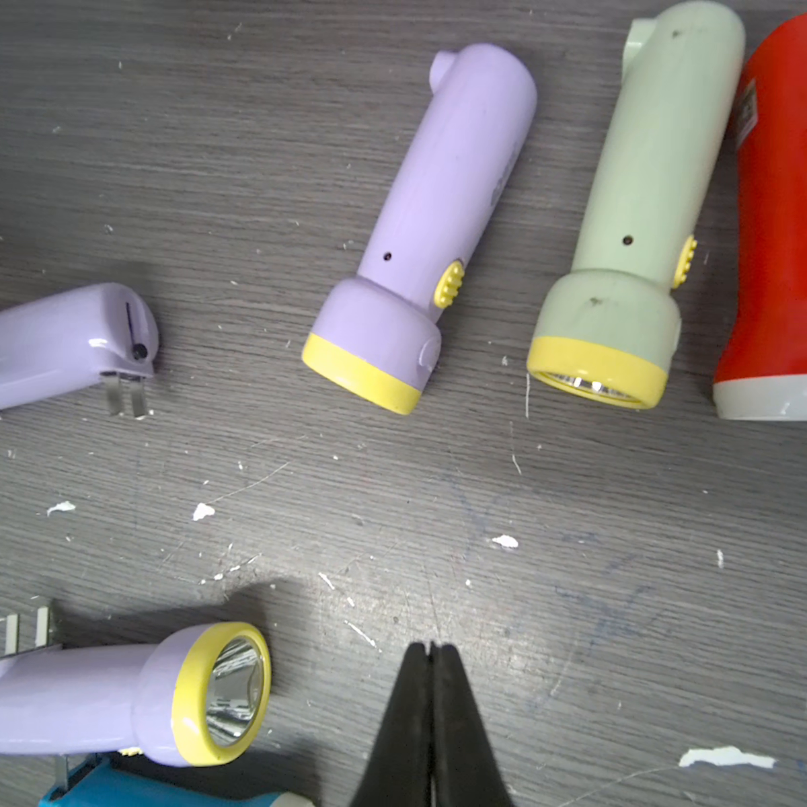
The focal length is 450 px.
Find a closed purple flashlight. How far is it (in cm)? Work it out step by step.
Location: (433, 210)
Edges: (353, 392), (508, 52)
Span in the image = sqrt((508 - 353)^2 + (392 - 52)^2) = 374 px
Real span: about 11.7 cm
Distance = focal length * real span / span in the image = 450 * 11.7 / 374 = 14.1 cm
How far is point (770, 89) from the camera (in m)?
0.140
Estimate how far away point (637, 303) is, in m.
0.135
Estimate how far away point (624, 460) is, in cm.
17.7
